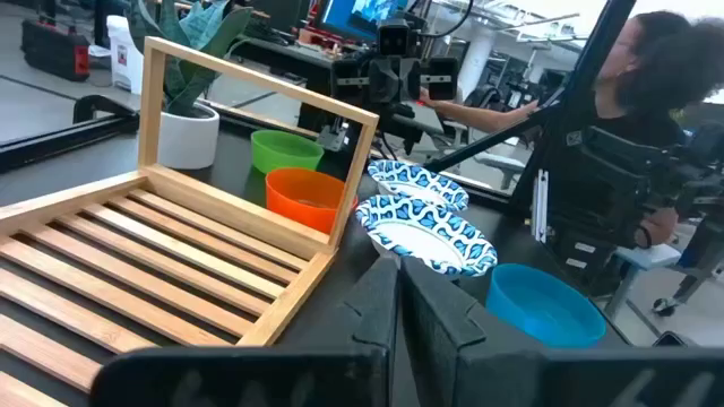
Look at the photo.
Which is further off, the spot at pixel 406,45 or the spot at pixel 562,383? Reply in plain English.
Looking at the spot at pixel 406,45 and the spot at pixel 562,383, the one further back is the spot at pixel 406,45.
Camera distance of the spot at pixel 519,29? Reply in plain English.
From the viewpoint of this photo, the spot at pixel 519,29 is 2.826 metres away.
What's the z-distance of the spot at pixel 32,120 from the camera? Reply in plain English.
The spot at pixel 32,120 is at a depth of 2.418 metres.
